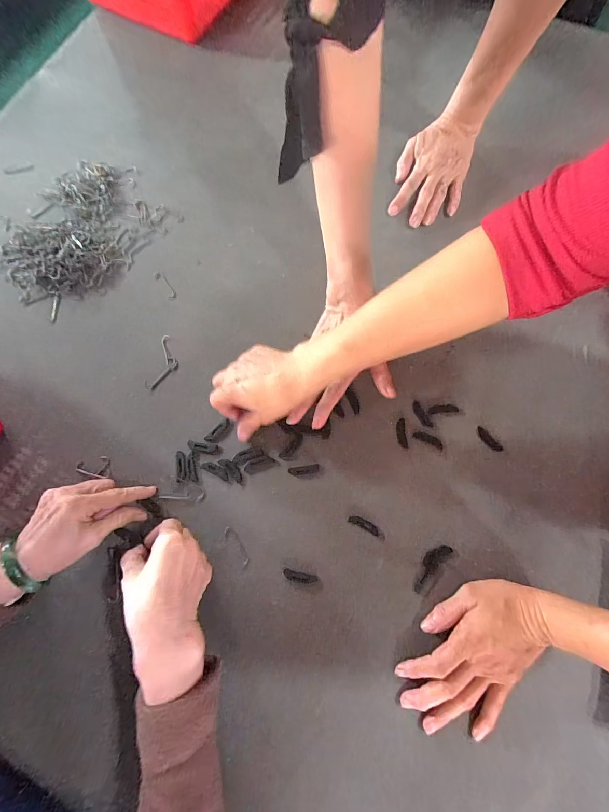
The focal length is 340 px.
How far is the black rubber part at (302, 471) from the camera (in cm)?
38.7
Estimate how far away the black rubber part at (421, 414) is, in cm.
40.4
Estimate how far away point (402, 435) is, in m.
0.397
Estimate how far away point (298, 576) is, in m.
0.357
